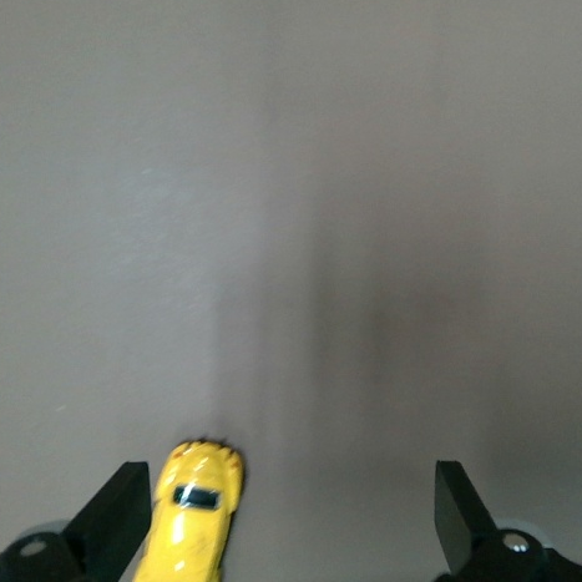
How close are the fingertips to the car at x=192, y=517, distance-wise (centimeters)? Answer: The fingertips are 12.9 centimeters from the car at x=192, y=517.
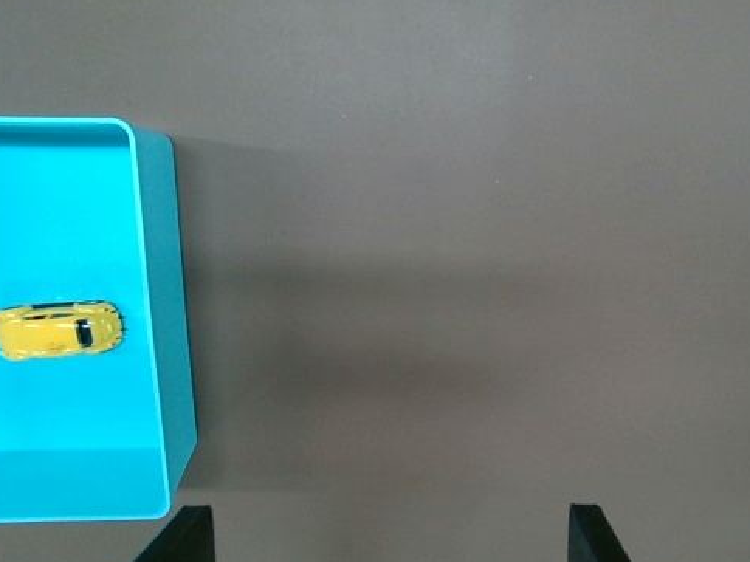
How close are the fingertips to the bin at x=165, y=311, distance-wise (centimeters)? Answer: The fingertips are 37.9 centimeters from the bin at x=165, y=311.
